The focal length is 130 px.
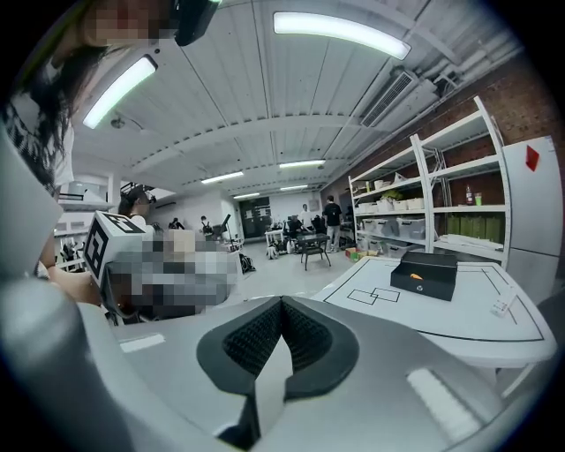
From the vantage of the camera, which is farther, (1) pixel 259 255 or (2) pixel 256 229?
(2) pixel 256 229

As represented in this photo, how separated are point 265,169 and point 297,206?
2.13 meters

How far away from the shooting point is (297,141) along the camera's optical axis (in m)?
2.86

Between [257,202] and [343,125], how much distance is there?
13.869 ft

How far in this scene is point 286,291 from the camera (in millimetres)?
2030

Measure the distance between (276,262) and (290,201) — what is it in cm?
305.1

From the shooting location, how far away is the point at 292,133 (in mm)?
2538

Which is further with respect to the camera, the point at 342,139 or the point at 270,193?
the point at 270,193

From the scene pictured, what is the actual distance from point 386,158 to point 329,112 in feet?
5.46

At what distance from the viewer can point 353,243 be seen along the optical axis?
141.91 inches

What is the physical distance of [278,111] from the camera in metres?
1.83

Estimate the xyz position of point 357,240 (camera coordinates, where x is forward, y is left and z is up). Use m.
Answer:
(3.070, -1.903, -0.250)

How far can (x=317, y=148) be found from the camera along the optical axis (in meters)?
3.29

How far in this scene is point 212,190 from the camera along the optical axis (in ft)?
16.24

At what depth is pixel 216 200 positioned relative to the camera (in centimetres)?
497.7

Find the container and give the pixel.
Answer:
[436,282]

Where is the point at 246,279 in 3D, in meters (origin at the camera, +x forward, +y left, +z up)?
(2.654, 0.723, -1.018)

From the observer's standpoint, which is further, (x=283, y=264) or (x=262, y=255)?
(x=262, y=255)
